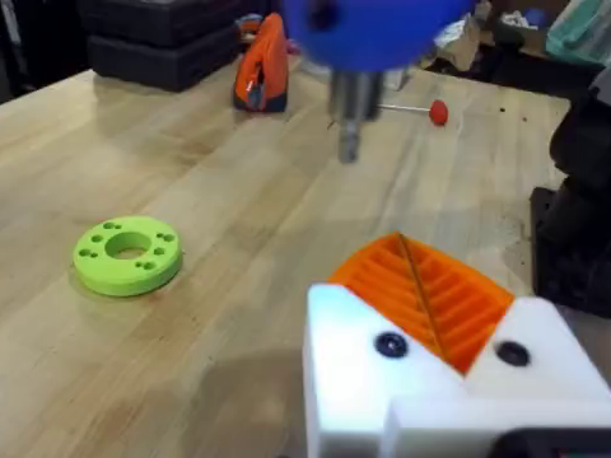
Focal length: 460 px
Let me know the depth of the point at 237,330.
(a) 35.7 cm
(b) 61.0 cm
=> a
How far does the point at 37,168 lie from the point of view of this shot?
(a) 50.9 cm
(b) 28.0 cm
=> a
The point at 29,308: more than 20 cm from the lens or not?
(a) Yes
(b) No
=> a
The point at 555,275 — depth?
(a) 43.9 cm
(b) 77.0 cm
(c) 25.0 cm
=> a
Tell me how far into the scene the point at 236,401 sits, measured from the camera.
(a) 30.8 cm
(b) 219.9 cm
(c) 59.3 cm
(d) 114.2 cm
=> a
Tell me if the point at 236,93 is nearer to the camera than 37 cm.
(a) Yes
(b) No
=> b
